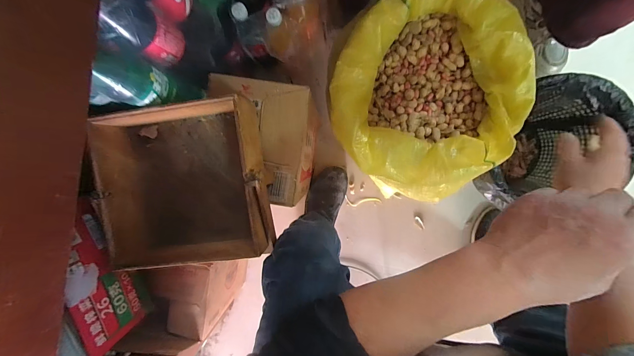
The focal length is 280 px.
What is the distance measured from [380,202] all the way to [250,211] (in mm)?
474

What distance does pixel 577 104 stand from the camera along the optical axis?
59.1cm

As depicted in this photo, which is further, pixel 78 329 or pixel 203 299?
pixel 203 299

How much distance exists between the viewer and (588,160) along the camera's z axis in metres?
0.37

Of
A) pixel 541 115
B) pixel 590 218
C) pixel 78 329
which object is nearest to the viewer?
pixel 590 218

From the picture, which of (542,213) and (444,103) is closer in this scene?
(542,213)

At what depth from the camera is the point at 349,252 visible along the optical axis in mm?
825

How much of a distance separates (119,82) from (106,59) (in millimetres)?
31

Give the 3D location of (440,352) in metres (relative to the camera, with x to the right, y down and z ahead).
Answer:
(0.213, 0.302, 0.482)

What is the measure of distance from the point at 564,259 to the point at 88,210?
0.64 m

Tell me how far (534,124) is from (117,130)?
0.93m

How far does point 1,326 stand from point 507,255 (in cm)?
42.5

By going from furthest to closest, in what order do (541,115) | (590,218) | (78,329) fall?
(541,115) → (78,329) → (590,218)

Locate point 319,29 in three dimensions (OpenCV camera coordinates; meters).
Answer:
(0.005, -0.398, 0.749)

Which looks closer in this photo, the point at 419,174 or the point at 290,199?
the point at 419,174

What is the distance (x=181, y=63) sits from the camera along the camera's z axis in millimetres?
473

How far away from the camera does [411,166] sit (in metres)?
0.48

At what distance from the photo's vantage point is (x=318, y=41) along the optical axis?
767mm

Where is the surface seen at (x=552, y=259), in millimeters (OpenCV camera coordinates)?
(185, 64, 220)

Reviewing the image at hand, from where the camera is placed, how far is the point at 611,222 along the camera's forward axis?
0.21 m

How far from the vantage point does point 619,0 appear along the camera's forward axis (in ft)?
1.59

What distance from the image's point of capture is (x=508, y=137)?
0.47m

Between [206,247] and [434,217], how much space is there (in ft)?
1.99
